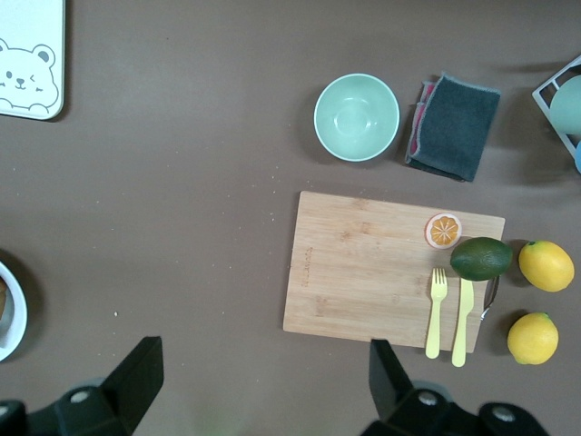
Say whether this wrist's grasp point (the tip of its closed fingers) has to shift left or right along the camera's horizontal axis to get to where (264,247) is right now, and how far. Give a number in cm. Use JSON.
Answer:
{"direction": "left", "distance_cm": 3.6}

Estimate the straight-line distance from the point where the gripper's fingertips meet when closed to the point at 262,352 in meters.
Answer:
0.49

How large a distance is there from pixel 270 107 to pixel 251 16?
13.5 centimetres

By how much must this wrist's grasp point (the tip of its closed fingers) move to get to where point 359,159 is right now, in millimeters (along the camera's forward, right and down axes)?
(338, 107, -146)

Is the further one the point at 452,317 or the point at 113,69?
the point at 452,317

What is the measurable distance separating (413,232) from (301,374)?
31.6cm

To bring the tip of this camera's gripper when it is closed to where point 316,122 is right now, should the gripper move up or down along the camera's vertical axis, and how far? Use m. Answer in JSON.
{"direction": "up", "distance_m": 0.198}

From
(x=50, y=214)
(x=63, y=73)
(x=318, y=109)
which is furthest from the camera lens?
(x=50, y=214)

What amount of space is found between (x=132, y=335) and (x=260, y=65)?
505mm

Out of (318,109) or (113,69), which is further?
(113,69)

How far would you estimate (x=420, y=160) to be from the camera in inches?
20.33

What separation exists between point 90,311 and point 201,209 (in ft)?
0.90

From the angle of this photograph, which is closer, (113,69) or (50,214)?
(113,69)

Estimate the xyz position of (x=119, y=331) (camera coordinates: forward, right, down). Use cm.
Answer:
(61.5, -30.6, 19.7)

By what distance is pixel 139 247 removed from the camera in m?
0.59

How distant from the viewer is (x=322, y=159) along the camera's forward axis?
0.56 m

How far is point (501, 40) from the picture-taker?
1.716 feet

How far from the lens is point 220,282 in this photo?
596 millimetres

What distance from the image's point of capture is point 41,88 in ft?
1.78

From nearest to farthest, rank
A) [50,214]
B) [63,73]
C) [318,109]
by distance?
[318,109], [63,73], [50,214]

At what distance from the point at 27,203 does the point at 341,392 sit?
2.066 ft

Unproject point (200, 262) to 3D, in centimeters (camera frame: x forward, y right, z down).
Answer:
(59.1, -15.6, 7.3)

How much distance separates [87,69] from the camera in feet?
1.78

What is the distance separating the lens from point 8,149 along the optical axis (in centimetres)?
56.4

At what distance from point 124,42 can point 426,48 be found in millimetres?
460

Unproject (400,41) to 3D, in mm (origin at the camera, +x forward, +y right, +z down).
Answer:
(526, 163, -269)

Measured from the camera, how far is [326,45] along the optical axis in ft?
1.74
